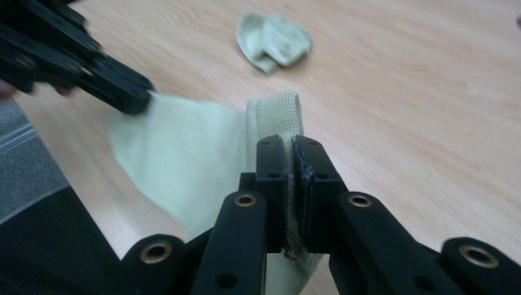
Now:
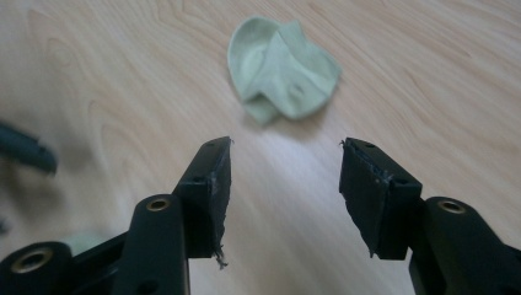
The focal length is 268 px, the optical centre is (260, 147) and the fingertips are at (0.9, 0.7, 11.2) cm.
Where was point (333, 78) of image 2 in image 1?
[307, 40]
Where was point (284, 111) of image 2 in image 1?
[279, 60]
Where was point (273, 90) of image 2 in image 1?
[270, 50]
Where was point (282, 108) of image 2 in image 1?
[278, 59]
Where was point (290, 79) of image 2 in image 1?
[280, 43]
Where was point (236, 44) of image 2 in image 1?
[241, 31]
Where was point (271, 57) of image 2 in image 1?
[265, 34]
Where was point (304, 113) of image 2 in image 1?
[292, 59]
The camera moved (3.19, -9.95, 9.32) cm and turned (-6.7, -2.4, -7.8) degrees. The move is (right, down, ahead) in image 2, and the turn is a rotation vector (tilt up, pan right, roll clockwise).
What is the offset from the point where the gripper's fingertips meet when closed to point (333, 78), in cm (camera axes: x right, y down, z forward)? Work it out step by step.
In image 1: (307, 40)
Lens distortion: small
Without the rotation = (307, 40) rotated by (6.7, 2.4, 7.8) degrees = (339, 9)
Parallax in y = 9 - 78 = -69 px
Pixels from centre = 9 - 147 = -138 px
Depth = (focal length × move down - pixels from centre × move ahead) / parallax = (268 × (-9.95) - (-138) × 9.32) / (-69) = (-2666.6 - (-1286.16)) / (-69) = -1380.44 / (-69) = 20.0 cm
Right of the camera = (x - centre x) × depth / focal length = (333 - 260) × 20.0 / 268 = 5.4 cm
Down from the camera = (y - centre y) × depth / focal length = (78 - 147) × 20.0 / 268 = -5.1 cm
Offset = (right, down, depth) - fingertips = (5.4, -5.1, 20.0) - (0.9, 0.7, 11.2) = (4.5, -5.8, 8.8) cm
Would the fingertips close on that exact spot? no
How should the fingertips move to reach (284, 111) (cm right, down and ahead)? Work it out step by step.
In image 1: (279, 60)
Lens distortion: small
Without the rotation = (279, 60) rotated by (6.7, 2.4, 7.8) degrees = (306, 28)
Parallax in y = 28 - 111 = -83 px
Pixels from centre = 28 - 147 = -119 px
Depth = (focal length × move down - pixels from centre × move ahead) / parallax = (268 × (-9.95) - (-119) × 9.32) / (-83) = (-2666.6 - (-1109.08)) / (-83) = -1557.52 / (-83) = 18.8 cm
Right of the camera = (x - centre x) × depth / focal length = (284 - 260) × 18.8 / 268 = 1.7 cm
Down from the camera = (y - centre y) × depth / focal length = (111 - 147) × 18.8 / 268 = -2.5 cm
Offset = (right, down, depth) - fingertips = (1.7, -2.5, 18.8) - (0.9, 0.7, 11.2) = (0.8, -3.2, 7.6) cm
Would the fingertips close on that exact spot? no
